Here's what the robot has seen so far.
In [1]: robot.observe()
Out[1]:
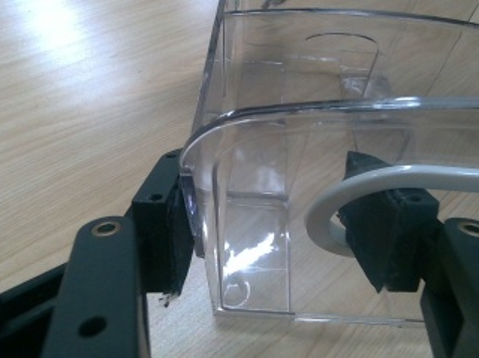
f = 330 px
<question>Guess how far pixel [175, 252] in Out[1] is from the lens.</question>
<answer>about 8.2 cm</answer>
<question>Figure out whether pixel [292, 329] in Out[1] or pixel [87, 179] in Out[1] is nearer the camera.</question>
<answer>pixel [292, 329] in Out[1]</answer>
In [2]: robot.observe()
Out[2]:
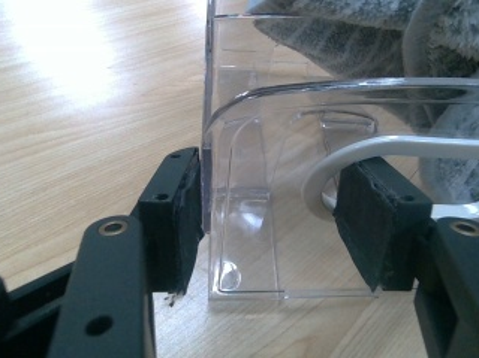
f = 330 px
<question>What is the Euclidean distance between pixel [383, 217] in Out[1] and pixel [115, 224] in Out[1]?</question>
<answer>about 6.7 cm</answer>
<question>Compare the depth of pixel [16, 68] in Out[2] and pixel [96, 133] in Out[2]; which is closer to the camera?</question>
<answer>pixel [96, 133] in Out[2]</answer>
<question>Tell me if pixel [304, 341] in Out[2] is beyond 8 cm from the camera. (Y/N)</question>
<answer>Y</answer>
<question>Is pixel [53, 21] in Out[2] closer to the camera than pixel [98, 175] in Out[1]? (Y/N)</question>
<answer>N</answer>
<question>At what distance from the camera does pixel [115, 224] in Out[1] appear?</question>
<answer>about 7.7 cm</answer>
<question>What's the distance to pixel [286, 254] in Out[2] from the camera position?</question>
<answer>about 20.6 cm</answer>
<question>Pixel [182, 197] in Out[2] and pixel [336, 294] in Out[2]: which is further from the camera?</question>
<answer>pixel [336, 294] in Out[2]</answer>
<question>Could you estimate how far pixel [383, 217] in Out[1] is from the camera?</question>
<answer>about 8.3 cm</answer>
